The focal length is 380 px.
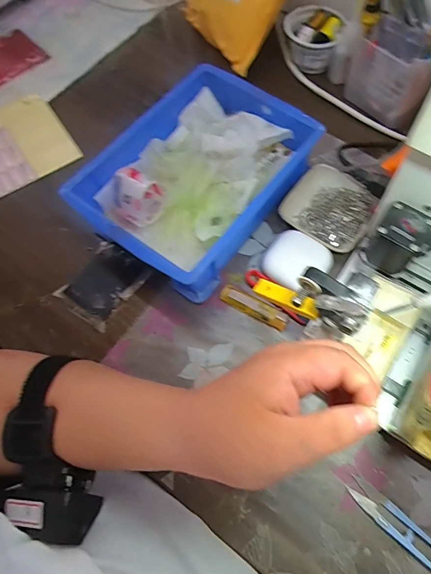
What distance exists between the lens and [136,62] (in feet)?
2.17

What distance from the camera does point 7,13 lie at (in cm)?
65.7

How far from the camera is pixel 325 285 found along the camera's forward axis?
0.920ft

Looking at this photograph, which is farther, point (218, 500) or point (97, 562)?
point (218, 500)

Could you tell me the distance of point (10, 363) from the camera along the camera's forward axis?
0.983ft

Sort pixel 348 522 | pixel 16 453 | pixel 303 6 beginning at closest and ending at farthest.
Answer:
pixel 16 453, pixel 348 522, pixel 303 6

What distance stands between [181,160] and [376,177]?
23.1 centimetres

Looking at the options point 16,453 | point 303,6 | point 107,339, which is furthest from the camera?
point 303,6

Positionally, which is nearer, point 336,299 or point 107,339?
point 336,299

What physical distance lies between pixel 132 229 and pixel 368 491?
1.201 feet

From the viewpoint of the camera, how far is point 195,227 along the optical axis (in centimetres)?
43.4

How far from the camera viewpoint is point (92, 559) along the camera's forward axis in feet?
0.85

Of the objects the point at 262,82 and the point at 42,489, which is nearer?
the point at 42,489

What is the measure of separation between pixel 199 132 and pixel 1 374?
12.86 inches

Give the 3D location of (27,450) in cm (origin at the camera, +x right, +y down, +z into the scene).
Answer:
(-12.2, 10.8, 26.6)

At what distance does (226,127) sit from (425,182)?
0.24 metres

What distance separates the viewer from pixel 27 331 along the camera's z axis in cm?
45.0

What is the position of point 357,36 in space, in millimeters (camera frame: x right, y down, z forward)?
(178, -313, 448)

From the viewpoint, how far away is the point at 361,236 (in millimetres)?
410

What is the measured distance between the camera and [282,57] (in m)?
0.54

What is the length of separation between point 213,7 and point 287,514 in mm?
627

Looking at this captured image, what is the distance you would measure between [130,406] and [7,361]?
0.375 feet

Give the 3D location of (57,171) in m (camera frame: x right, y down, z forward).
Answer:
(-0.210, -0.157, 0.544)
